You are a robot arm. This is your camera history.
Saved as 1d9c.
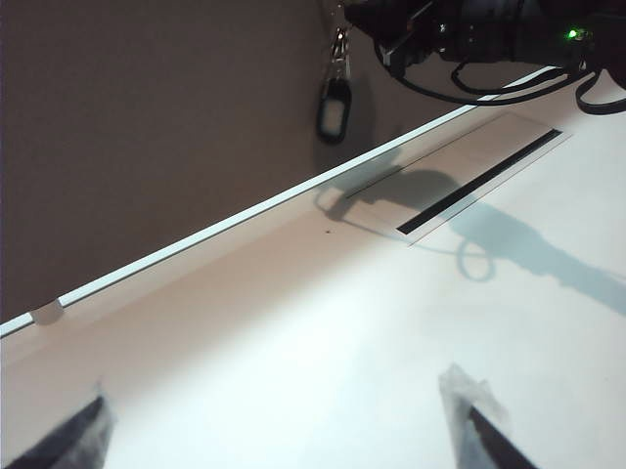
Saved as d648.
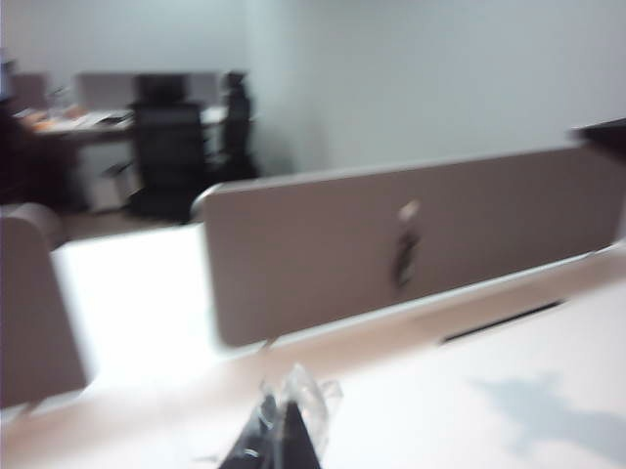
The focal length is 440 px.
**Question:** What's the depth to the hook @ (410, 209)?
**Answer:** Approximately 0.89 metres.

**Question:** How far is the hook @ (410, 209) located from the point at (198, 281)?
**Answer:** Approximately 0.57 metres.

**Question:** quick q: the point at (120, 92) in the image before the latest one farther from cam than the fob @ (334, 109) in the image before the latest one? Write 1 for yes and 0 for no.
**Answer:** 0

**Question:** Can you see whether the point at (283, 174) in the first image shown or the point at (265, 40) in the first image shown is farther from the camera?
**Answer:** The point at (283, 174) in the first image shown.

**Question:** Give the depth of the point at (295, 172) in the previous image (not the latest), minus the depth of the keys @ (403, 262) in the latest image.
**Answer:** -0.42 metres.

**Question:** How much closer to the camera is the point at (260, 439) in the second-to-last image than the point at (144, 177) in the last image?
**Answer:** 2.73 metres.

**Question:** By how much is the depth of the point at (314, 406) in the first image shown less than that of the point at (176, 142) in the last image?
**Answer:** 2.68 metres.

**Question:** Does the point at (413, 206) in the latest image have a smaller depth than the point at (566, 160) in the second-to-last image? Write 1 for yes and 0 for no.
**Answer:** 0

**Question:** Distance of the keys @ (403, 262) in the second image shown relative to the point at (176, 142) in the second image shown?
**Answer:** Approximately 2.47 metres.

